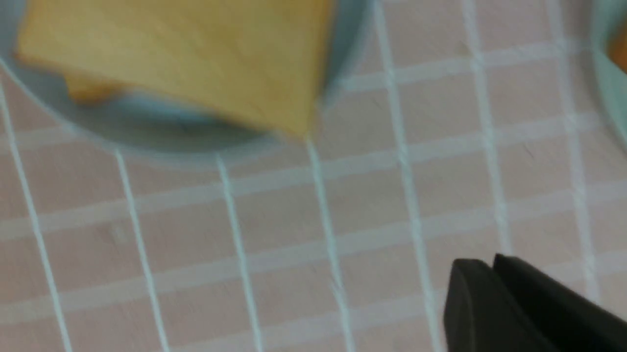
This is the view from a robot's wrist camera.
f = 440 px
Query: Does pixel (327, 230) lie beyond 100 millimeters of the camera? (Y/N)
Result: Y
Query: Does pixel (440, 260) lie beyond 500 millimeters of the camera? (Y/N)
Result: N
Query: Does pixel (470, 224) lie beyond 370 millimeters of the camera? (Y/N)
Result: N
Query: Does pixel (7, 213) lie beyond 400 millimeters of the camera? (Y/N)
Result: N
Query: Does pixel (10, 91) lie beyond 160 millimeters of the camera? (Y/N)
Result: Y
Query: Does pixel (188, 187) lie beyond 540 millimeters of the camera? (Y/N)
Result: N
